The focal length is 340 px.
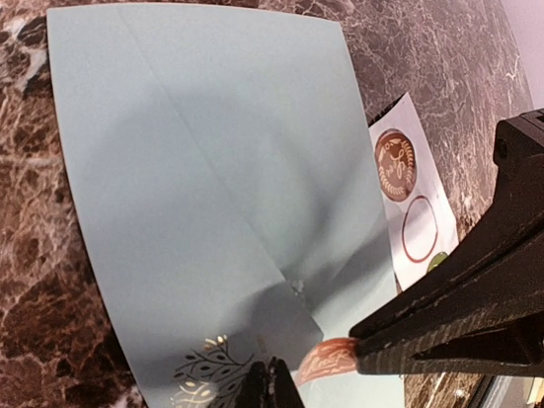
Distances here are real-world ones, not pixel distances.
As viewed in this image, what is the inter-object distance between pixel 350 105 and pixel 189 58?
0.068 m

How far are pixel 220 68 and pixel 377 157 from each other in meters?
0.077

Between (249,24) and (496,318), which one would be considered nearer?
(496,318)

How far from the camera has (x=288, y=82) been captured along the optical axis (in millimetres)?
108

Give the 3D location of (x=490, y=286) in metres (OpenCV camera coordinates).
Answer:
(0.052, 0.020, 0.068)

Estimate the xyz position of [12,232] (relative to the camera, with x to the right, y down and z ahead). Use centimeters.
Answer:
(-5.8, 0.7, 6.0)

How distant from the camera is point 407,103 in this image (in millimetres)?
157

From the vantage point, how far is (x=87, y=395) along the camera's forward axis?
6.7cm

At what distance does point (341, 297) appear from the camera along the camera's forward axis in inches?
4.69

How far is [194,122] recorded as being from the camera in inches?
3.46

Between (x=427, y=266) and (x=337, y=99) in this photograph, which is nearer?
(x=337, y=99)

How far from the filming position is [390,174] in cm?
14.3

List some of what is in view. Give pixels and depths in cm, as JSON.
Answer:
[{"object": "red seal sticker", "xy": [324, 359], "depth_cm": 8.4}, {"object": "sticker strip", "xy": [412, 195], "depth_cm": 15.5}]

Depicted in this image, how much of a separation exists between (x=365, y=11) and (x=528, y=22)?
53.0 centimetres

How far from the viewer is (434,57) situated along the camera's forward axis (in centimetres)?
18.6

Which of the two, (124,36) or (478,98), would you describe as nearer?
(124,36)

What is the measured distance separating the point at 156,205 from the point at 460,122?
207 mm

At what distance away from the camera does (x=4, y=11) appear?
0.183 feet
